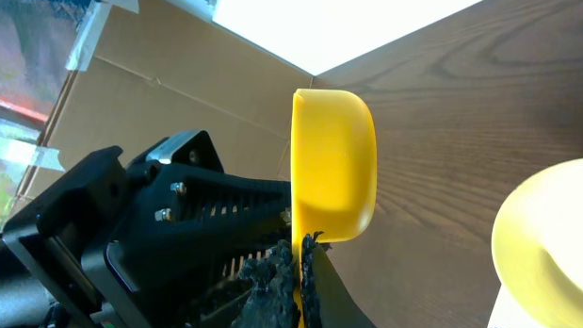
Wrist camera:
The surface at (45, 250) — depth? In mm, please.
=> Its depth is about 104 mm.
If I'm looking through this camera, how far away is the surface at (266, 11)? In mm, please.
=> 736 mm from the camera.
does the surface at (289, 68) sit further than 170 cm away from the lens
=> No.
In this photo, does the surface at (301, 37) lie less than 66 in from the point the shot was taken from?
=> Yes.
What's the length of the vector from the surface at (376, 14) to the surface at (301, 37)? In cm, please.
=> approx 25 cm
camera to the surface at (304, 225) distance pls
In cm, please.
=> Its depth is about 10 cm.
